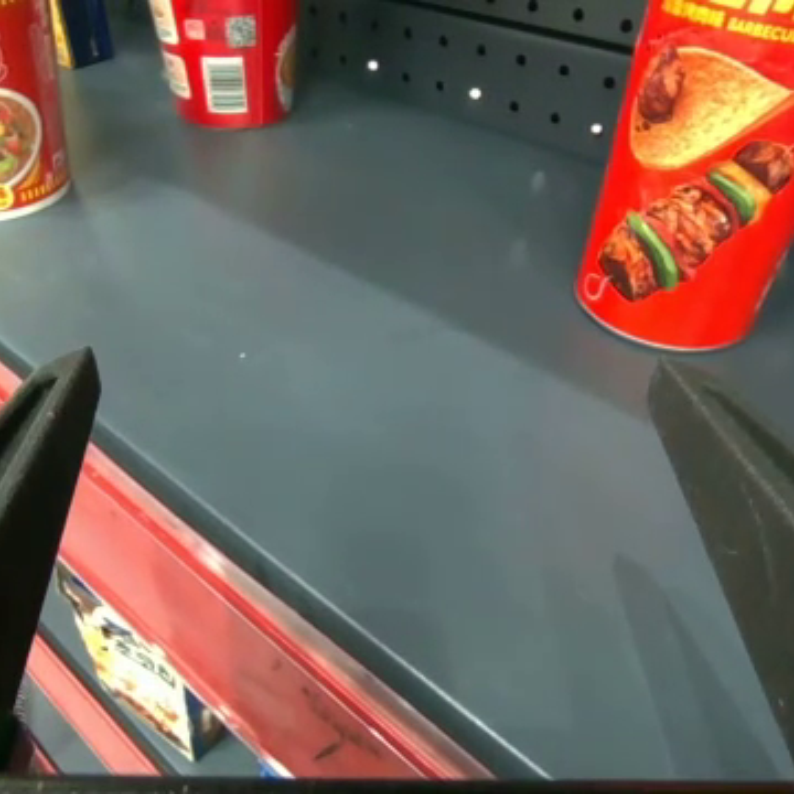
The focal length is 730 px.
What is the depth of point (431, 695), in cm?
16.1
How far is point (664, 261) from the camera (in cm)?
22.3
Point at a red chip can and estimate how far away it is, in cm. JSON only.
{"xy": [226, 36], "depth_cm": 34.5}
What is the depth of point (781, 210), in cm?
20.2
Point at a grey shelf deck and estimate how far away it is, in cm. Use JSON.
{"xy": [371, 409], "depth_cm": 22.4}
